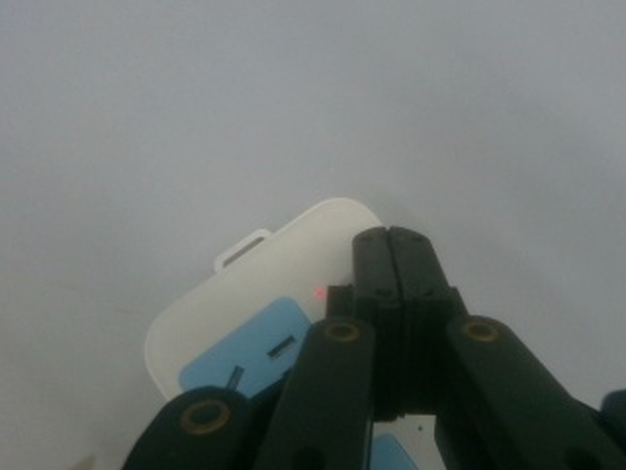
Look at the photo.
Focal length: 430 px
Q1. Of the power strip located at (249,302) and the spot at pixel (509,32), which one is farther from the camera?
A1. The spot at pixel (509,32).

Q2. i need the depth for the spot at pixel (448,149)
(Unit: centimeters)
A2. About 15.2 centimeters.

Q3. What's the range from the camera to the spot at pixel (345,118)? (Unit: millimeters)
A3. About 154 millimeters.

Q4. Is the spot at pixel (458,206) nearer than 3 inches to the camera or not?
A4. No.

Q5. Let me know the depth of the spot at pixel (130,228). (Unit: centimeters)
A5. About 14.6 centimeters.

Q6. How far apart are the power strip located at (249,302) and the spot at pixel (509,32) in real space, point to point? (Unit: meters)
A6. About 0.145 meters.

